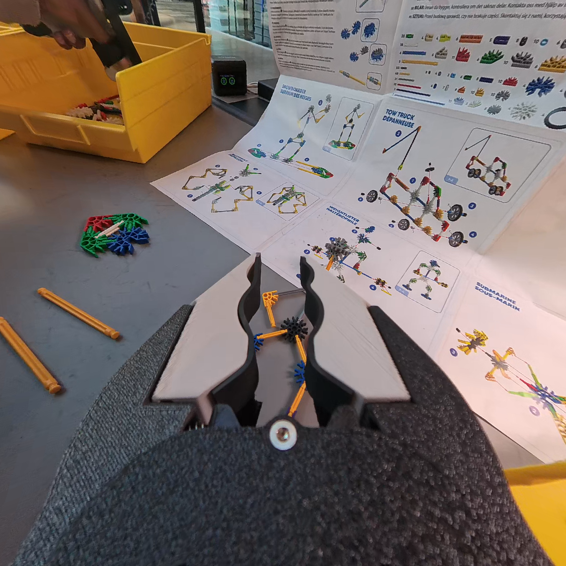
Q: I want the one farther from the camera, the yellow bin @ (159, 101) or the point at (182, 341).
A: The yellow bin @ (159, 101)
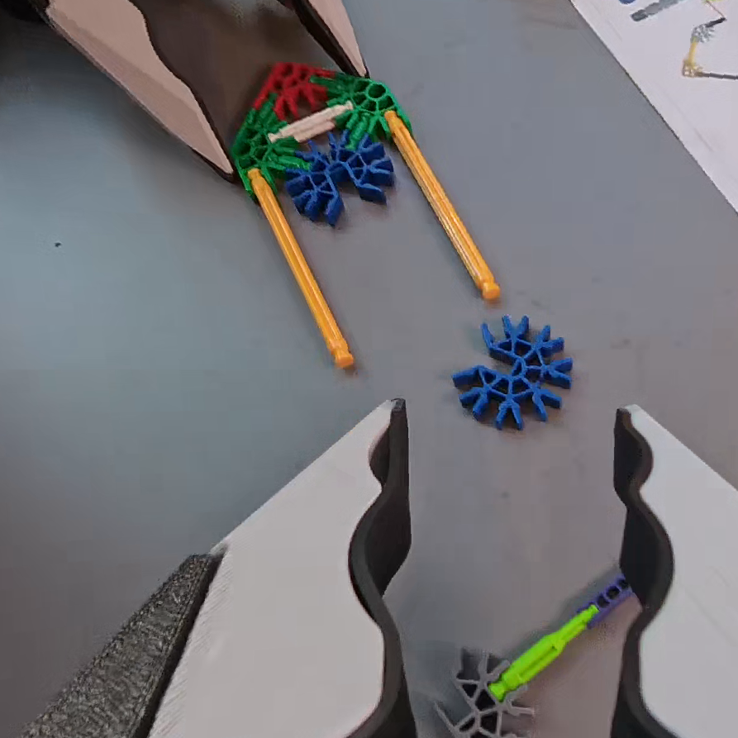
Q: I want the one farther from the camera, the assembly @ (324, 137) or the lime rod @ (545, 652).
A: The assembly
